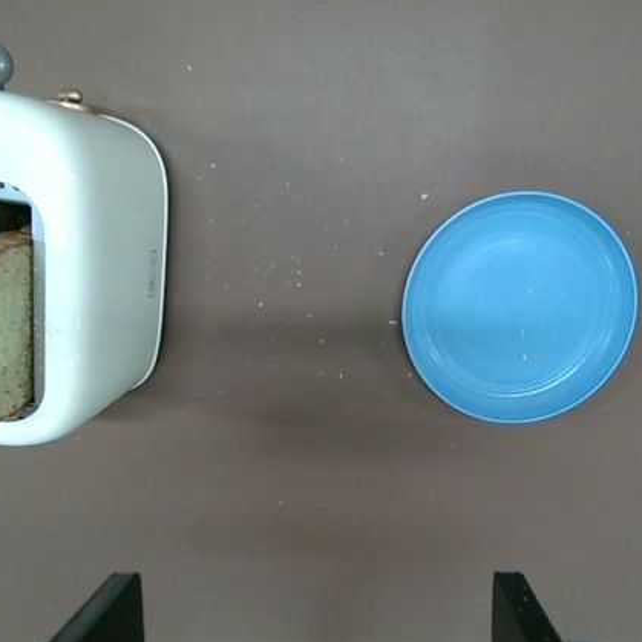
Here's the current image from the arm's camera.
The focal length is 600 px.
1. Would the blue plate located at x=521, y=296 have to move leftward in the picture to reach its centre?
yes
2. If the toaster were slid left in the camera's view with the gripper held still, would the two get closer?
no
